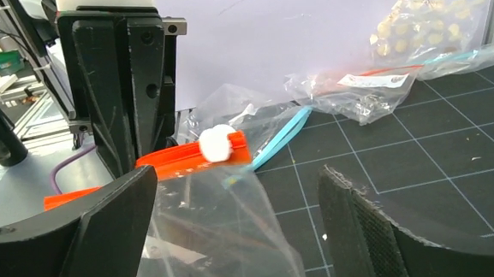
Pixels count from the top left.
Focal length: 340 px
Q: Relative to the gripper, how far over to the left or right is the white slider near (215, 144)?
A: Best guess: 8 millimeters to the left.
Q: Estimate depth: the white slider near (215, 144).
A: 140 millimeters or so.
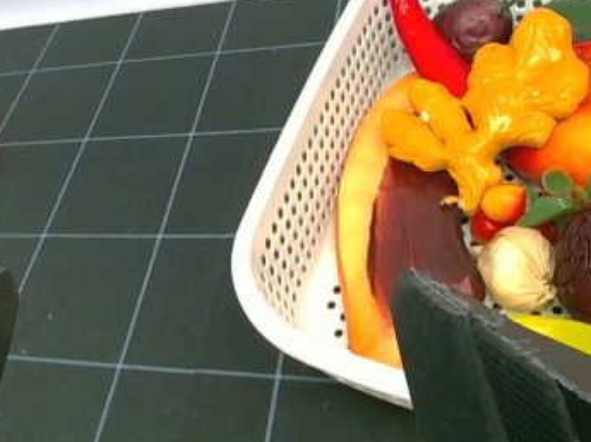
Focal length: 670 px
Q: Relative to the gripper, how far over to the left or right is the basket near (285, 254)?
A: Best guess: 46 millimeters to the right.
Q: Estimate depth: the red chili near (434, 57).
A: 460 millimeters or so.
